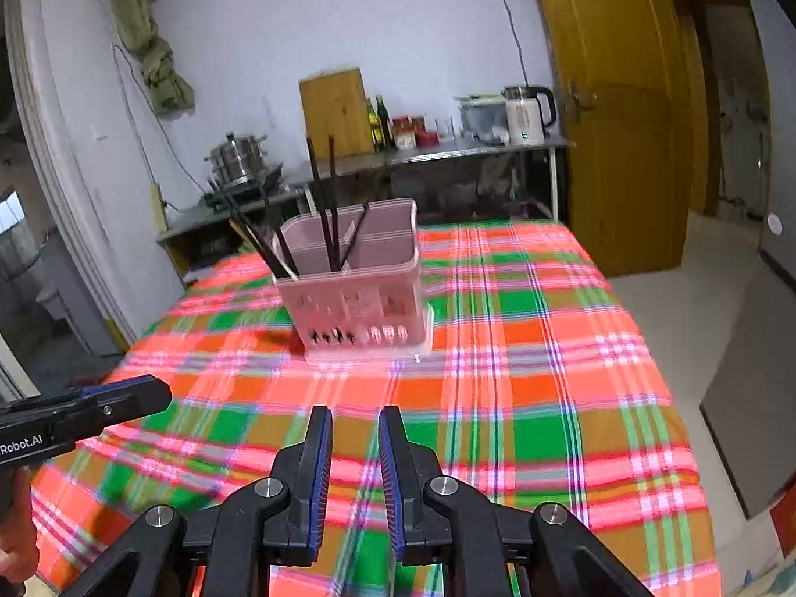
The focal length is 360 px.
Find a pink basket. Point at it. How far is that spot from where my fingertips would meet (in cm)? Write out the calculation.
Where the fingertips would meet: pixel (355, 427), depth ≈ 12.9 cm
Pink basket: pixel (369, 306), depth ≈ 35.3 cm
Forward = object depth - fingertip depth = 35.3 - 12.9 = 22.4 cm
Right of the fingertips ≈ 1.6 cm
Down from the fingertips ≈ -5.8 cm
Distance = sqrt(forward^2 + right^2 + down^2) = sqrt(22.4^2 + 1.6^2 + (-5.8)^2) = 23.2 cm
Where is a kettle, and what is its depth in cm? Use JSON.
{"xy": [527, 123], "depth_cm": 108.0}
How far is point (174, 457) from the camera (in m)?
0.337
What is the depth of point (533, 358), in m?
0.325
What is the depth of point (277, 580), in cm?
21.4
